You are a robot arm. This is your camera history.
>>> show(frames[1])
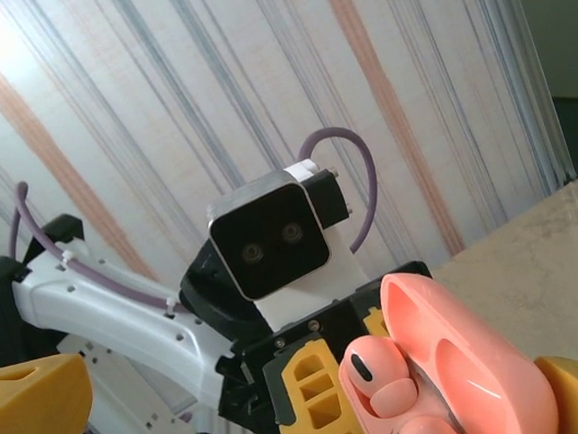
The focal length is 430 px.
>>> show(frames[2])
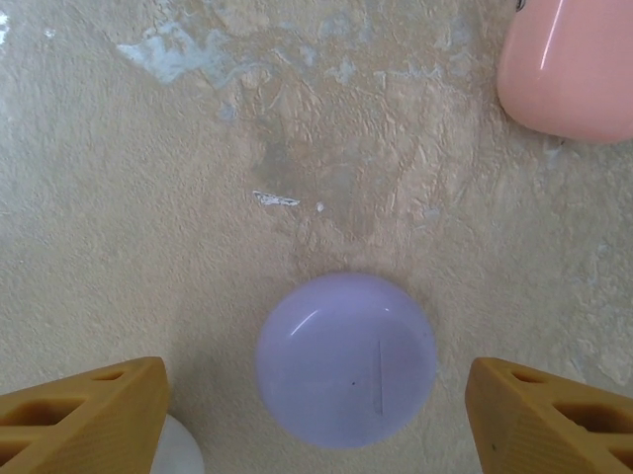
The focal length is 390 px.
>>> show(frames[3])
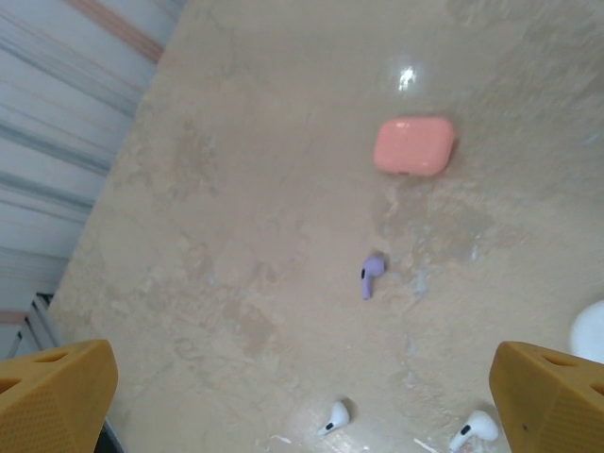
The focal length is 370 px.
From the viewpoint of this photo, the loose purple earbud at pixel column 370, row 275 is 28.4 cm away.
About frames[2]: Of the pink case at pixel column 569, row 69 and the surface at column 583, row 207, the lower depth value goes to the pink case at pixel column 569, row 69.
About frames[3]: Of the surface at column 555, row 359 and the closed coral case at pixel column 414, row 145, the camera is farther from the closed coral case at pixel column 414, row 145.
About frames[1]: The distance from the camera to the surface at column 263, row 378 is 18.6 cm.
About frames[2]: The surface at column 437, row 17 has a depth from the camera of 10.1 cm.
